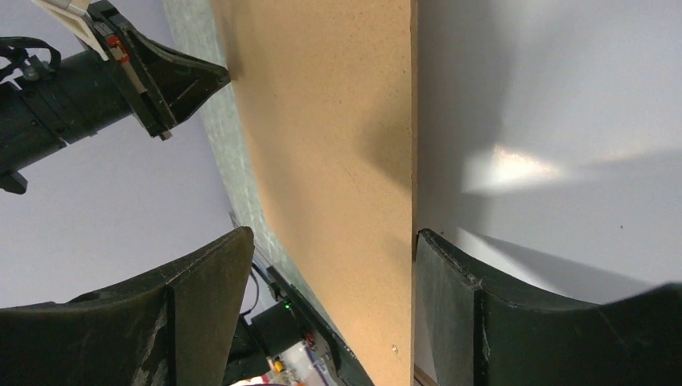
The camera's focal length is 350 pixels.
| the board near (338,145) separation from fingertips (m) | 0.06 |
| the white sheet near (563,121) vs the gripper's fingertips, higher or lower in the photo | higher |
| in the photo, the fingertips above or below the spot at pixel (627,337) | above |
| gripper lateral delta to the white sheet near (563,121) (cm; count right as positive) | 7 |
